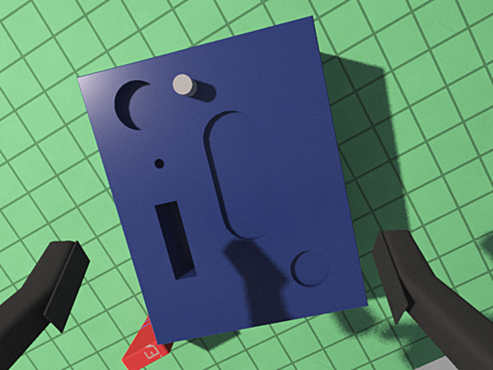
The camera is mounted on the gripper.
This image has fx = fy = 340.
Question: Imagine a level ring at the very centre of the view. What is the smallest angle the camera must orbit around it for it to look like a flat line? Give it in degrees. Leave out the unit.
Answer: 80

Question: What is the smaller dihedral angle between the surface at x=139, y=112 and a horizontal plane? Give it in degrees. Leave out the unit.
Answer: 0

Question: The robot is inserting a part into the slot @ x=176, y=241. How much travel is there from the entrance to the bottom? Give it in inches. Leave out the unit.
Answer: 0.7

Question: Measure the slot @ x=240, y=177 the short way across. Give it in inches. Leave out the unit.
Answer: 1.1

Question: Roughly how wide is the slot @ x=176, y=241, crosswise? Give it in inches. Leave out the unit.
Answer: 0.5

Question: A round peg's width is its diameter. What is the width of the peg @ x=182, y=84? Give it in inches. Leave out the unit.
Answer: 0.3

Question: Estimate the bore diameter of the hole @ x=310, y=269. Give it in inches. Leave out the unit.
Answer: 0.8

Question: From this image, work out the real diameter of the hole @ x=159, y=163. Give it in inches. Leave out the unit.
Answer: 0.2

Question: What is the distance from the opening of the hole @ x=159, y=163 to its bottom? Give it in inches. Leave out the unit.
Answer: 0.2

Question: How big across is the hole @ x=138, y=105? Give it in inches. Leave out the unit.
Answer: 1.0

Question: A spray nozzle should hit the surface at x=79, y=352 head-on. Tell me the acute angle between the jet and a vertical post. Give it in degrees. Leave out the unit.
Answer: 0

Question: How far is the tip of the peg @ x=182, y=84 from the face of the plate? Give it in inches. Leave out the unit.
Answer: 0.5

